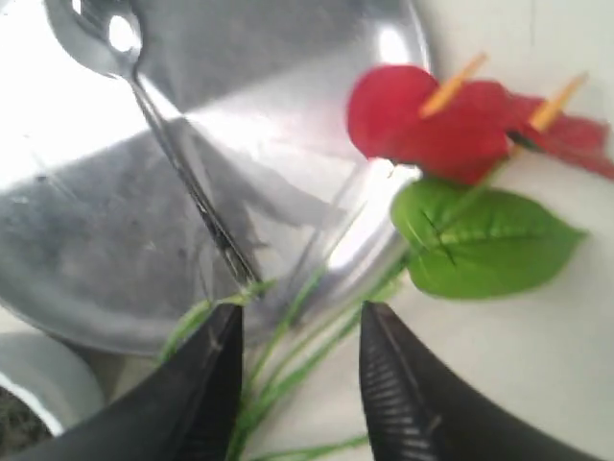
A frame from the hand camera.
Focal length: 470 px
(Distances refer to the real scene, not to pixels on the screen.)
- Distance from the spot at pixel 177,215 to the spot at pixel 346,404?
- ~14.4 cm
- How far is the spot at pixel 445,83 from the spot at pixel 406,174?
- ~5.3 cm
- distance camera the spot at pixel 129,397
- ~7.6 cm
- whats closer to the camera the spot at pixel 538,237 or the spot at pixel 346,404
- The spot at pixel 538,237
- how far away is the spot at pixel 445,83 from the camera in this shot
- ~25.1 cm
